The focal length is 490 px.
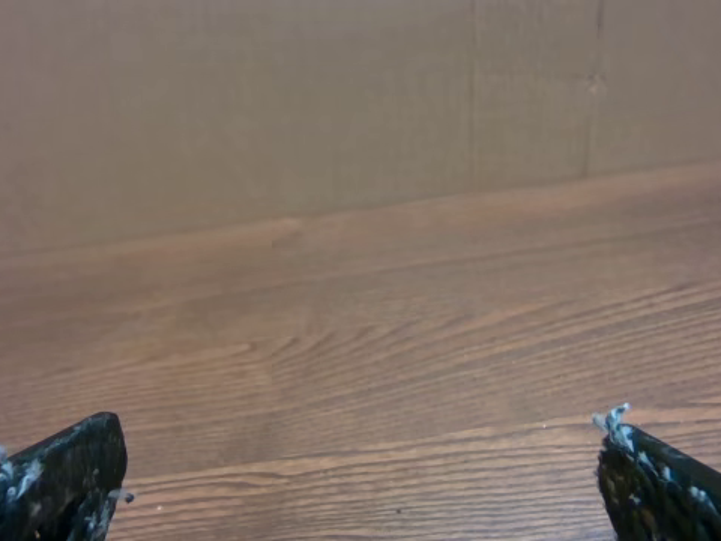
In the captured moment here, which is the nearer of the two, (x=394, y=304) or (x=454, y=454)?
(x=454, y=454)

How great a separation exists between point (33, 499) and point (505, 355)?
0.322 meters

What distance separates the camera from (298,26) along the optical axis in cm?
52.3

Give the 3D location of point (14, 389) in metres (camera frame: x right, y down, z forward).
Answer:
(-0.277, 0.096, 0.392)

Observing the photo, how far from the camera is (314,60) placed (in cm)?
54.1

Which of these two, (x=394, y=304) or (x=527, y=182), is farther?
(x=527, y=182)

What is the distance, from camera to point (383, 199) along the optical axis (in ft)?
2.047

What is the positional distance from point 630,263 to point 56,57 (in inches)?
24.38

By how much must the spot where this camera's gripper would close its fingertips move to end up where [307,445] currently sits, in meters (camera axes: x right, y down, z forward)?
(-0.034, 0.076, 0.210)

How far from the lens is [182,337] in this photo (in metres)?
0.425

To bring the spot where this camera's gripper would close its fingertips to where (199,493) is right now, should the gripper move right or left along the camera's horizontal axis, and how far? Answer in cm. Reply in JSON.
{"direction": "left", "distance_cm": 9.5}

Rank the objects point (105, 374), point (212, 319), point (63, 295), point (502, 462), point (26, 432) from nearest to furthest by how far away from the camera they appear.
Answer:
point (502, 462) < point (26, 432) < point (105, 374) < point (212, 319) < point (63, 295)

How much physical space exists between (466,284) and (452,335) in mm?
74

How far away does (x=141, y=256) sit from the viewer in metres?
0.583

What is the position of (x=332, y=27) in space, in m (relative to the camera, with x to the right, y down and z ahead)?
(-0.030, -0.262, 0.526)

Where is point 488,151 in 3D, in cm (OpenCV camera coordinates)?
(15.9, -14.7, 59.9)

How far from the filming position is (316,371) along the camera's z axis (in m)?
0.363

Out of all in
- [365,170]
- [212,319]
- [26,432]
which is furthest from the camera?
[365,170]

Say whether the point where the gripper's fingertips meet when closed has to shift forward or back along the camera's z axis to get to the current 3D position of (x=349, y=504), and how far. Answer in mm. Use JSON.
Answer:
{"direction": "forward", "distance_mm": 171}

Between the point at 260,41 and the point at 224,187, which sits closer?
the point at 260,41

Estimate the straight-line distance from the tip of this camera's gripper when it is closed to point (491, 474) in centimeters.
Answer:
20.6

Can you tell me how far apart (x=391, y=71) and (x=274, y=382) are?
37.4 cm

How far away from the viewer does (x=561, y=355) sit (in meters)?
0.345

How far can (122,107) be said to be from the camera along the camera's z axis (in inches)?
21.85

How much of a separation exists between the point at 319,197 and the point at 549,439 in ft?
1.372

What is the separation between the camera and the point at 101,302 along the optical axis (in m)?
0.498

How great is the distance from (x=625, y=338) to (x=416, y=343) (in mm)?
152
